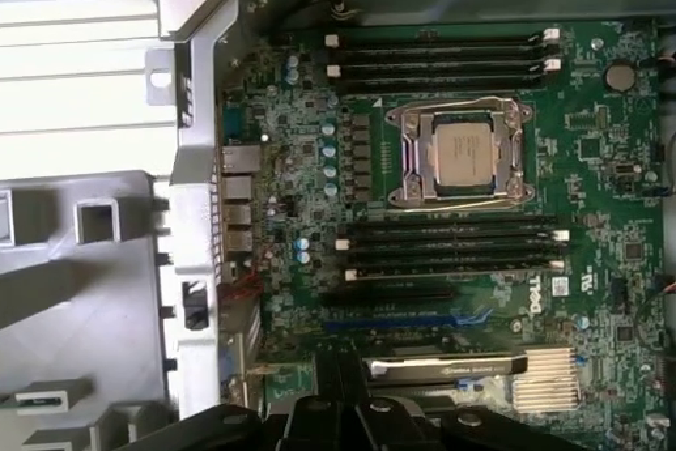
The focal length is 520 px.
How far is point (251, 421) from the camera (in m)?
0.100
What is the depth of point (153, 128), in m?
0.378
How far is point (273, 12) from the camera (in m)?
0.318
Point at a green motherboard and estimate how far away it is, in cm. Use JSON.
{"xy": [562, 276], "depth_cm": 35.7}
